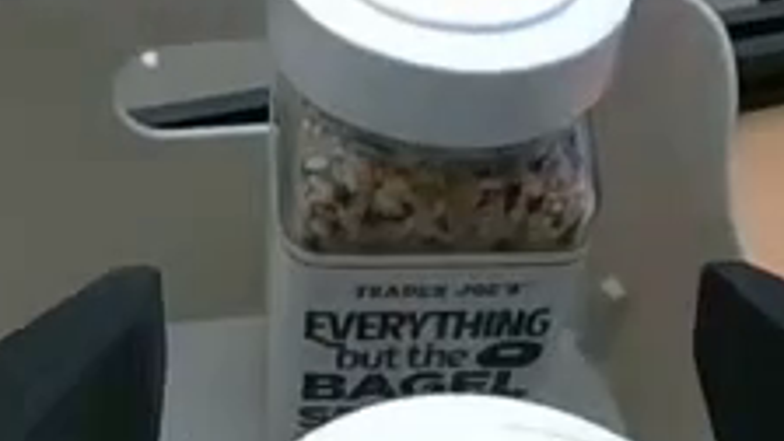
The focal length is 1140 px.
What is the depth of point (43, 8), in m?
0.176
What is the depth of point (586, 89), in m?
0.133
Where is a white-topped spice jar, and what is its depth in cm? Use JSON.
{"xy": [449, 12], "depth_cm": 12.9}
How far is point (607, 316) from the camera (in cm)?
20.9
